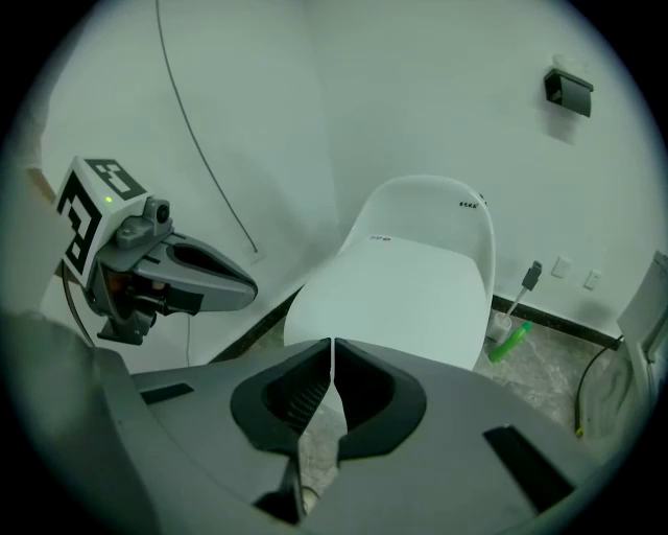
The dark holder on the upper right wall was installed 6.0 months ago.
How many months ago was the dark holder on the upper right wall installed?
It was installed 6.0 months ago.
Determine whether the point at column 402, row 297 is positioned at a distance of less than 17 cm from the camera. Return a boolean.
false
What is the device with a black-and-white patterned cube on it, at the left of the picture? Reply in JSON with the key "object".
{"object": "gripper"}
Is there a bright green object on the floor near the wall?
Yes, a bright green object is on the floor near the wall on the right.
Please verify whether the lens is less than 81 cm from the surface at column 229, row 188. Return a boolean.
true
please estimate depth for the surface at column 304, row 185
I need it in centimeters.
about 72.1 cm
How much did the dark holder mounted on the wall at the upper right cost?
I can't tell its price from the photo.
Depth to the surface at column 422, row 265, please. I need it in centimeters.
about 33.2 cm
